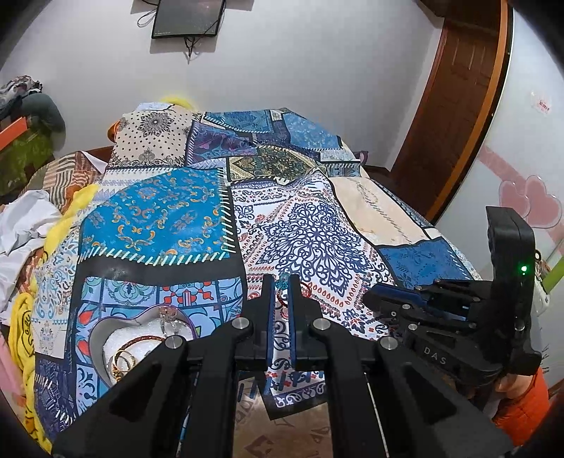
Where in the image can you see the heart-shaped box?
(103, 337)

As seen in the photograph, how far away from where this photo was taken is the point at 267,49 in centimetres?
104.5

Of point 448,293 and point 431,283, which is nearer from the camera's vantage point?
point 448,293

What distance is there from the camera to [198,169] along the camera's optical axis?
0.419 meters

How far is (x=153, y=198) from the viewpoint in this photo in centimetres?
28.3

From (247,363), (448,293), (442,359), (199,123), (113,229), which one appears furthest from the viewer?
(199,123)

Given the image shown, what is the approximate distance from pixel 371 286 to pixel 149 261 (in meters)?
0.248

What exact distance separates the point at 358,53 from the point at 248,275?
1.802 m

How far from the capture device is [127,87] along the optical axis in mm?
877

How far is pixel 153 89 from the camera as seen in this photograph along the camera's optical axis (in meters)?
0.976

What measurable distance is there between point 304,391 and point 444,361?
0.310 ft

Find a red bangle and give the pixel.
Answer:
(148, 338)

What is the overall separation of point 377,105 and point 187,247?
1.985m

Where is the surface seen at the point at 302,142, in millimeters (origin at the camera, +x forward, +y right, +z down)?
(692, 67, -288)

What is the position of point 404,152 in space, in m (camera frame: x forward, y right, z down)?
(1.871, 1.248, -0.762)

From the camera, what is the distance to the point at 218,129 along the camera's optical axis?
0.600 meters

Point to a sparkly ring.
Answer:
(168, 319)

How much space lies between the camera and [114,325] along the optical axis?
0.130 m

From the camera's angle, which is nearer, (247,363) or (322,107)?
(247,363)

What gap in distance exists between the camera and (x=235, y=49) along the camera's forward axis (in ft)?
3.229

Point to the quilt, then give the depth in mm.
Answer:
(317, 229), 245 mm
